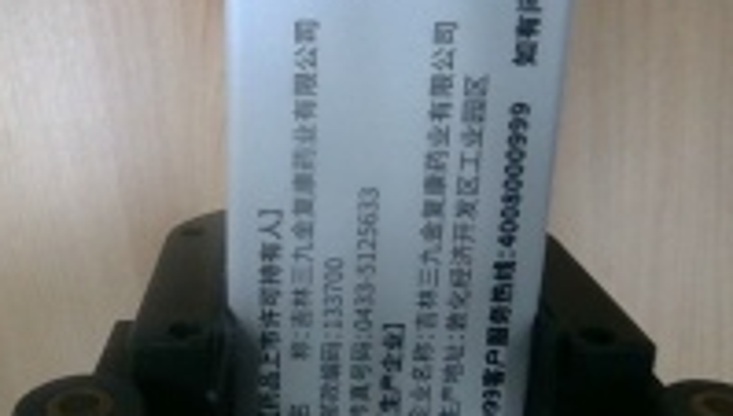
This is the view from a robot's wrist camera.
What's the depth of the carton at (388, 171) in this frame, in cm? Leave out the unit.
7.7
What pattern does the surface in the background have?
A light wood grain.
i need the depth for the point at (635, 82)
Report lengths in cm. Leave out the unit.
30.3
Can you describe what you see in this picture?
A pale, box-like package printed with Chinese text sits between the black jaws of a gripper, with a light wood-look surface behind it.
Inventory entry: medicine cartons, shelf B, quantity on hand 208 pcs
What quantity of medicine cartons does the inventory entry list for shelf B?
The entry lists 208 pcs on hand.
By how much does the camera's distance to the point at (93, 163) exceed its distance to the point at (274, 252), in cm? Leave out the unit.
21.5
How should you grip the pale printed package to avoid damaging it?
Gently, without crushing it.
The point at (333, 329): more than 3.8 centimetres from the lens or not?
yes
